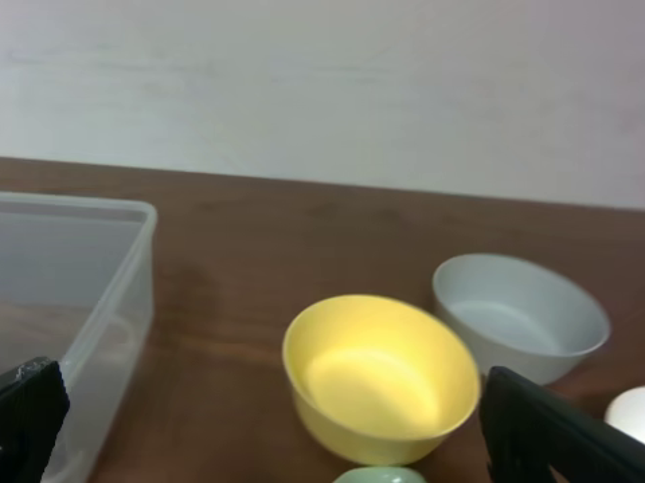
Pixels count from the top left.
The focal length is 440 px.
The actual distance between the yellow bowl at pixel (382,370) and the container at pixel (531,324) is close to 152 millimeters.
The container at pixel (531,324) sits 368 millimeters from the camera.
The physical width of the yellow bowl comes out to 117 millimeters.
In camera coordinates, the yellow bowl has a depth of 317 millimeters.
